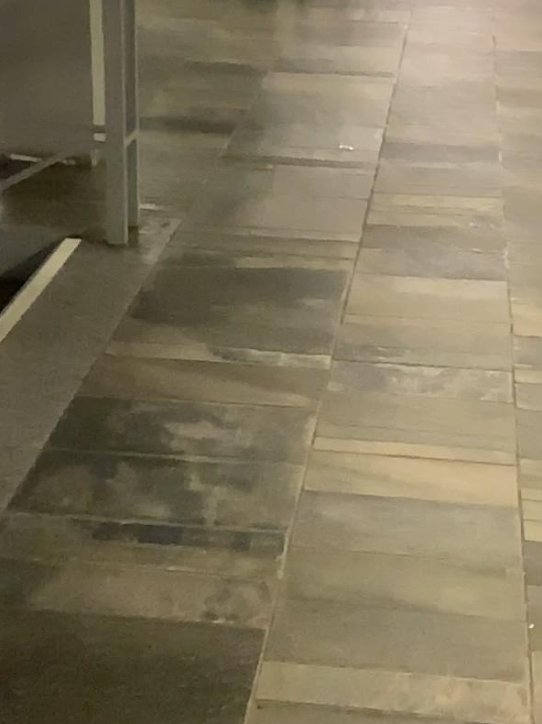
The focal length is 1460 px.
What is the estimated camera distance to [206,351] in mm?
3740

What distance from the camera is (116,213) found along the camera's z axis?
4.46 metres

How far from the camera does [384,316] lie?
395 centimetres

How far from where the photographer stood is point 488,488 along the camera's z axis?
3100 millimetres

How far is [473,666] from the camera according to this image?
2532 millimetres

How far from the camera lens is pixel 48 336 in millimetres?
3797

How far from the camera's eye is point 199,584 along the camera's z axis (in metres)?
2.75

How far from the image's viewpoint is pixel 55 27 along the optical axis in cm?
437
